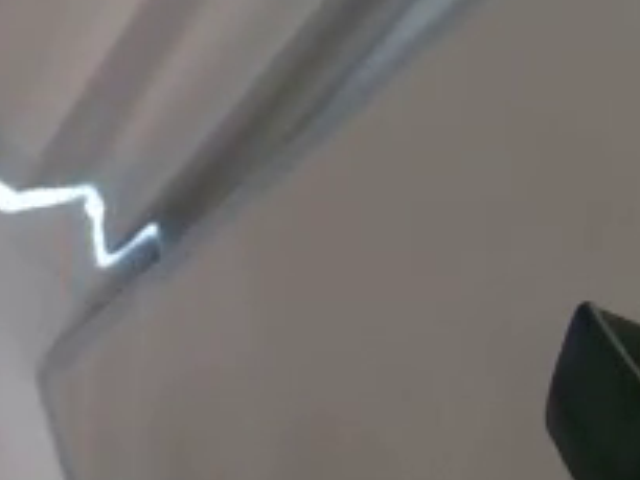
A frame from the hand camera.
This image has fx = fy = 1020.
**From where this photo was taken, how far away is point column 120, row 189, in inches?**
57.5 in

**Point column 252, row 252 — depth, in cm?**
110.4 cm

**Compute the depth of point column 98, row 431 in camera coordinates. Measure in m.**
1.233 m

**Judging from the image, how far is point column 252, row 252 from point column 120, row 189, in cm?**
42.3 cm

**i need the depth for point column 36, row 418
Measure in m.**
1.267 m

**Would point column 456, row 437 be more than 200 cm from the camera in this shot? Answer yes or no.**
no

